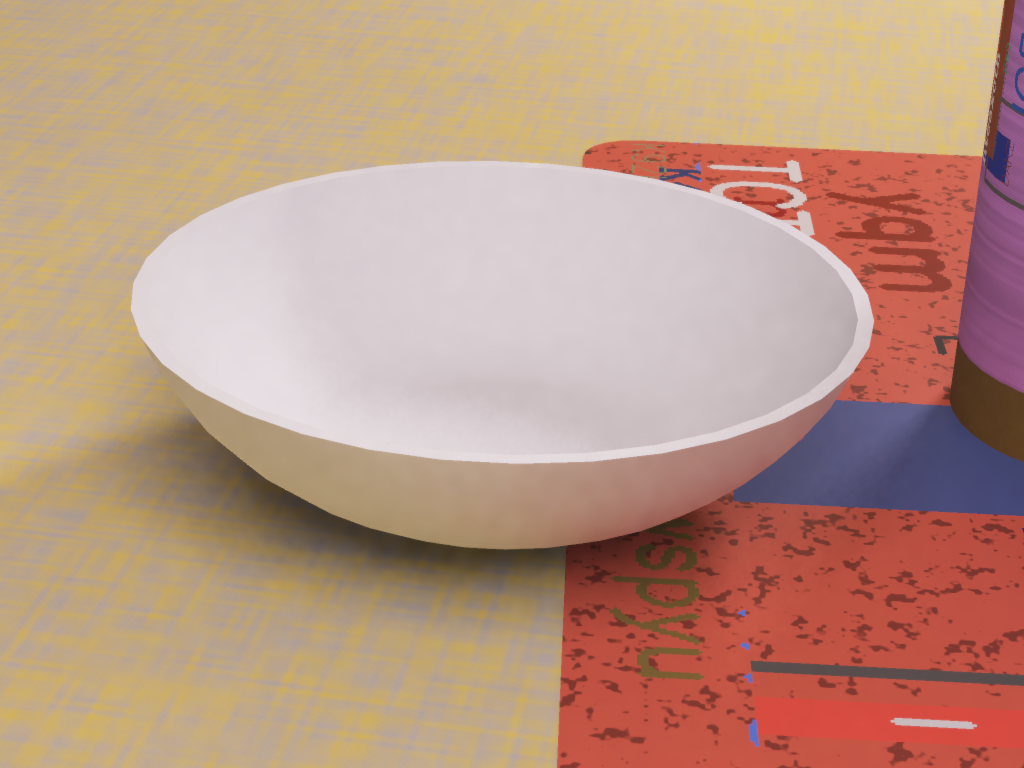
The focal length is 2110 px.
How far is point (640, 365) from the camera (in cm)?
44.8
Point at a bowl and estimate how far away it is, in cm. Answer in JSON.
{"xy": [501, 345], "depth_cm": 45.7}
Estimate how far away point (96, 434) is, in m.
0.429
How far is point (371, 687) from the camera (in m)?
0.352
